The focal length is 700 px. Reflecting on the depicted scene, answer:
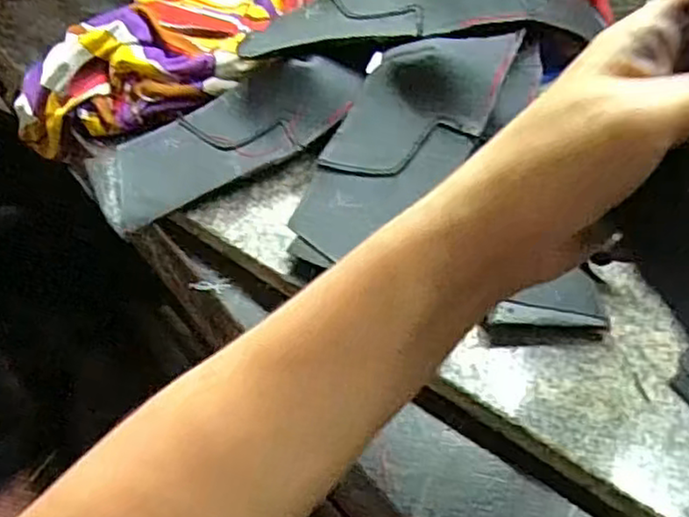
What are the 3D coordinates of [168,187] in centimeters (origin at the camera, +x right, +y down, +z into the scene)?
(-11.6, -4.7, 45.4)

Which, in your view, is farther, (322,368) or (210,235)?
(210,235)

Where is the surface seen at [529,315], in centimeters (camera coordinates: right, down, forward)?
(10.4, 3.2, 40.0)

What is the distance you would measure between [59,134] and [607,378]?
42.5 cm

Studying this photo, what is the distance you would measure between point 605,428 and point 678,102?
0.670ft

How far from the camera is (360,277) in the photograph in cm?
25.7

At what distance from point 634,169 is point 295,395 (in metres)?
0.140

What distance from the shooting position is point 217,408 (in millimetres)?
257

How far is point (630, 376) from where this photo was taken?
39.1 centimetres

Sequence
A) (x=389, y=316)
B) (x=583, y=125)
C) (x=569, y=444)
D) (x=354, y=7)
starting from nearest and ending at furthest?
(x=583, y=125) → (x=389, y=316) → (x=569, y=444) → (x=354, y=7)

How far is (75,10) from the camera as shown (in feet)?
2.037

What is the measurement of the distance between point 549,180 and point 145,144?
32.2 centimetres

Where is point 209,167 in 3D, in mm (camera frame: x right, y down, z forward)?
(-90, -60, 461)

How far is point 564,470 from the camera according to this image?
1.207 feet

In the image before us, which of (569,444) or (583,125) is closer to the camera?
(583,125)

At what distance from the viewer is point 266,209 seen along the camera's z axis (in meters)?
0.456

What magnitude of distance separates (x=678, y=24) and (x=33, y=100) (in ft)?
1.503

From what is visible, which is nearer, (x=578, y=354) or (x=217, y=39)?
(x=578, y=354)

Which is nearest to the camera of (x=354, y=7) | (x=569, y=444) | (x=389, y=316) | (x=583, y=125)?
(x=583, y=125)

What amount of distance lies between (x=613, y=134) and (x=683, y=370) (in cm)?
21.9

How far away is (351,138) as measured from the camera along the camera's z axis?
0.456m

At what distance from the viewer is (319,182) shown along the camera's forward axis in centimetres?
44.4

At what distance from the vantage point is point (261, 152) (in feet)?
1.519
